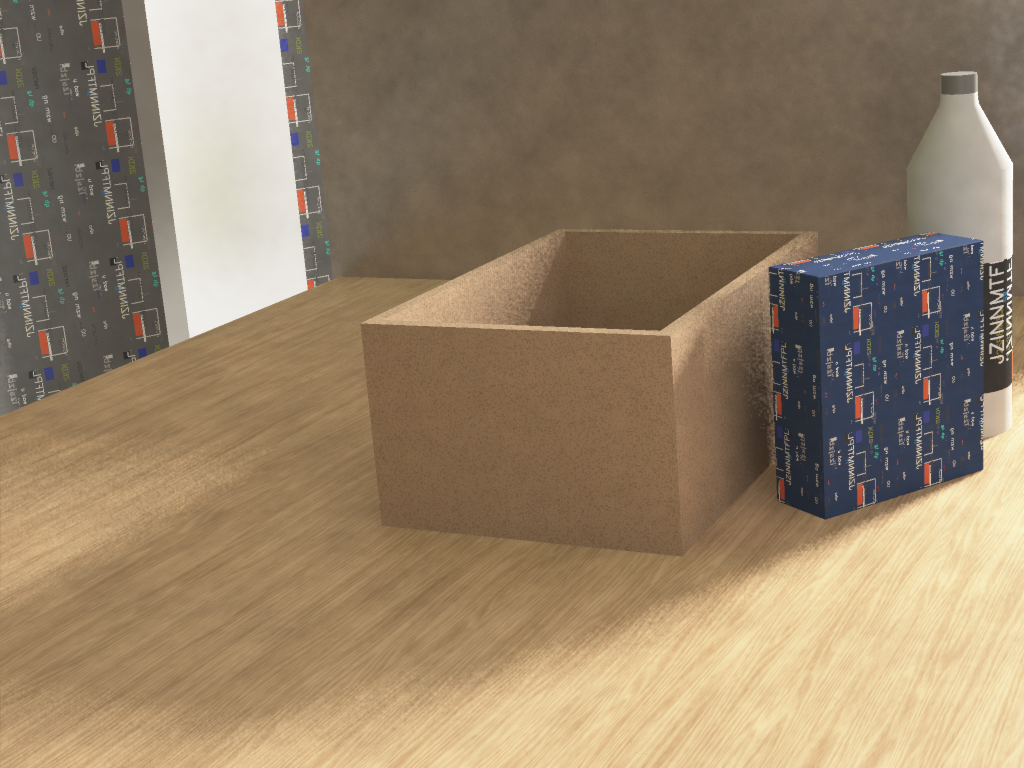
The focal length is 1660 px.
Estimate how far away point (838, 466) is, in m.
1.281
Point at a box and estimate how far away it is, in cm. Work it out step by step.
Location: (877, 371)
Endpoints: (875, 244), (884, 500)
Size in the image = sqrt((884 - 875)**2 + (500 - 244)**2) = 256 px
Real size ~ 20.2 cm
Distance from the camera = focal length * real size / size in the image = 1660 * 20.2 / 256 = 131.0 cm
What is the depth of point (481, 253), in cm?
223.0
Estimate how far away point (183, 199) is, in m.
3.781
